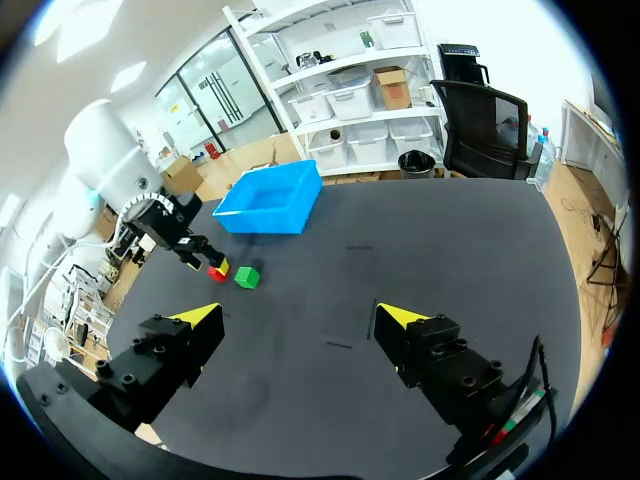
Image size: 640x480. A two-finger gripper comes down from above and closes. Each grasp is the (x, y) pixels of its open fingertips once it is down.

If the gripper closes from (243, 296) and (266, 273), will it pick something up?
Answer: No

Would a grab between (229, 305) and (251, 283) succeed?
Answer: No

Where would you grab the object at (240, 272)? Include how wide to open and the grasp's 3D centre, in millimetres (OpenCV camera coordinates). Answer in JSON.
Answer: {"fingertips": [[239, 292], [259, 266]], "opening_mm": 61, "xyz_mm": [-109, 85, 376]}

